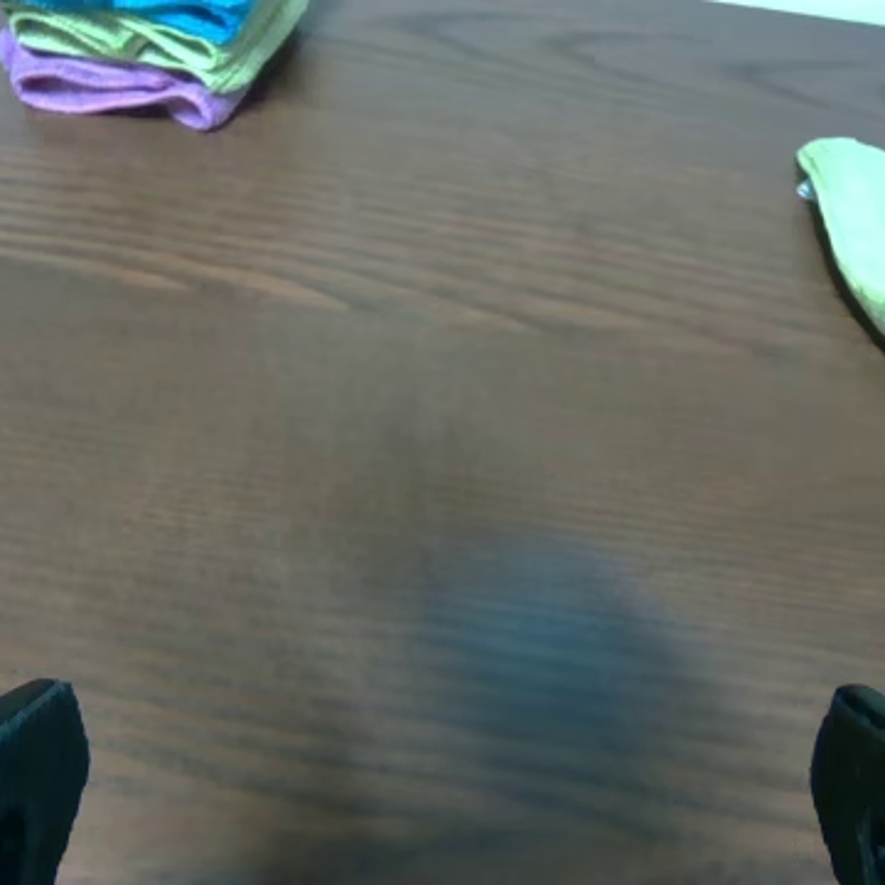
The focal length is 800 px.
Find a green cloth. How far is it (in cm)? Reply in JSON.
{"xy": [89, 35], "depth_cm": 34.1}
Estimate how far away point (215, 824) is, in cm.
19.0
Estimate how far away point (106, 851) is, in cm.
18.4
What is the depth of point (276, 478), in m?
0.25
